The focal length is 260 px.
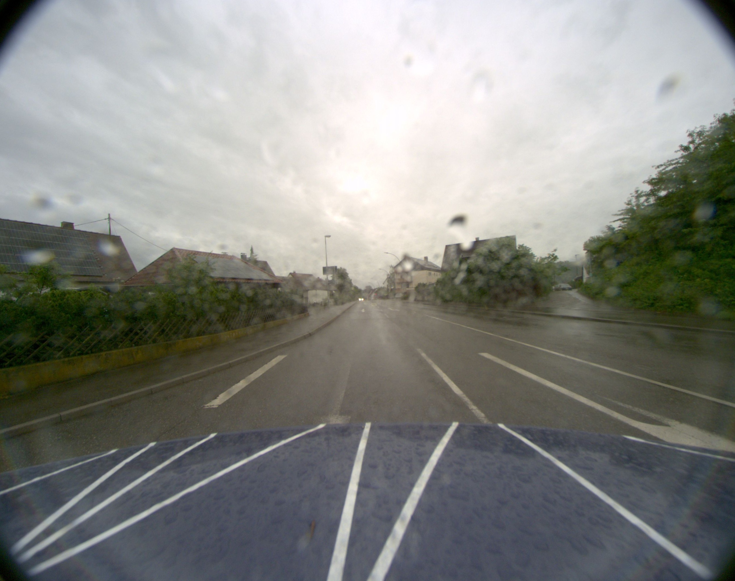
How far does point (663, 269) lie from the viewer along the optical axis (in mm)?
12739

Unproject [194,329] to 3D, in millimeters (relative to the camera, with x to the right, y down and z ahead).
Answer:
(-4951, 1018, 7330)

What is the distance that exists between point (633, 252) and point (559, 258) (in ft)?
70.0

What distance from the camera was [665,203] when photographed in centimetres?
1333

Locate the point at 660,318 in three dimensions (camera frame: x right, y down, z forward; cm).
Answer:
(1235, 107, 1092)

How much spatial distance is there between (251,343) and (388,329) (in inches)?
216

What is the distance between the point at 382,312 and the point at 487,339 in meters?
12.6

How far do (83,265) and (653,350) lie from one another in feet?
113

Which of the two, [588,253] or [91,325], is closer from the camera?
[91,325]

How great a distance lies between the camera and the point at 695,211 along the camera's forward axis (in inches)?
466

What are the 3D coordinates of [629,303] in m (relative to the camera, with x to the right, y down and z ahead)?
(13.47, 0.53, 13.37)

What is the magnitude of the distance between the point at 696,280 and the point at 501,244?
35.3 ft

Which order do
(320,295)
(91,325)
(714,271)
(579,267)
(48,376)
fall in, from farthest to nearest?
(579,267), (320,295), (714,271), (91,325), (48,376)

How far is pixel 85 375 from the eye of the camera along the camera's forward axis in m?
5.21

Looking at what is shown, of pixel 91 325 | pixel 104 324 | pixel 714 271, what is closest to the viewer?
pixel 91 325

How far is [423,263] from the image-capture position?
70.7 metres

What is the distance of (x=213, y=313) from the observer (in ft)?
26.7

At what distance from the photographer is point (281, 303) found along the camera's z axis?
13051 mm

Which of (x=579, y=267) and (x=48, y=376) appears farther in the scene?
(x=579, y=267)

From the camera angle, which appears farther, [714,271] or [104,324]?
[714,271]

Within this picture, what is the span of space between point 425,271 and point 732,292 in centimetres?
5847

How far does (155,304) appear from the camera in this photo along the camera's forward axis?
6.50m

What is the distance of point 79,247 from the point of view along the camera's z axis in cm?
2213
